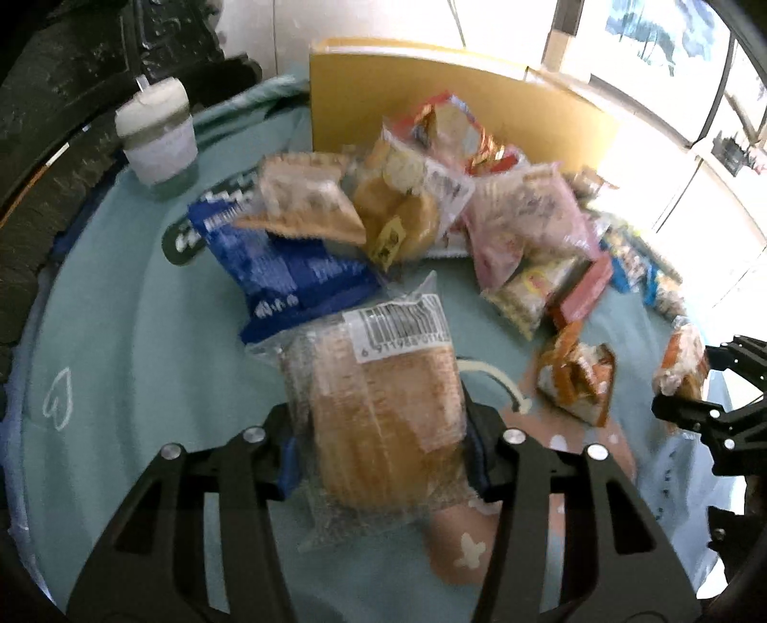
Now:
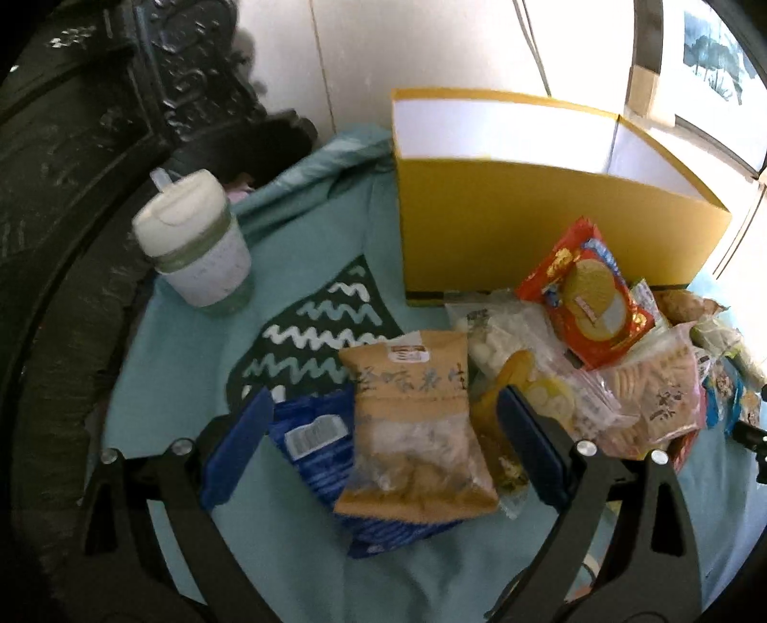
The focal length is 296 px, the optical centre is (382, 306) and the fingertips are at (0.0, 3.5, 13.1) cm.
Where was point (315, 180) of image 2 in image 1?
[256, 104]
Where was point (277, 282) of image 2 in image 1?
[216, 170]
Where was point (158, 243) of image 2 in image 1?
[134, 121]
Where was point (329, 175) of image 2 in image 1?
[267, 101]
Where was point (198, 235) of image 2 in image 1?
[165, 117]
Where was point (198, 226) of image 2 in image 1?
[166, 110]
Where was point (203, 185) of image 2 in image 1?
[173, 85]
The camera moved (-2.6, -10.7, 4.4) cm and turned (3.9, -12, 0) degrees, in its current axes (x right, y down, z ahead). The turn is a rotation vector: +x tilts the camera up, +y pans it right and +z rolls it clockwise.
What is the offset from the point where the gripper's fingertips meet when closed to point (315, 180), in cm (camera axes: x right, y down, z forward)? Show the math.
In image 1: (256, 104)
Lens distortion: too large to triangulate
Depth ≈ 30.2 cm
Right of the camera ≈ -7.5 cm
Down from the camera ≈ -14.0 cm
Offset = (right, down, depth) - fingertips = (-7.5, -14.0, 30.2) - (0.0, 3.5, 13.1) = (-7.5, -17.5, 17.1) cm
Would the fingertips close on that exact spot? no
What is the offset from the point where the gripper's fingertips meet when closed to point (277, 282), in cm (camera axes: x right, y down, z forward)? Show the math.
In image 1: (216, 170)
Lens distortion: too large to triangulate
Depth ≈ 25.3 cm
Right of the camera ≈ -9.4 cm
Down from the camera ≈ -2.1 cm
Offset = (right, down, depth) - fingertips = (-9.4, -2.1, 25.3) - (0.0, 3.5, 13.1) = (-9.4, -5.6, 12.2) cm
Would the fingertips close on that exact spot? no
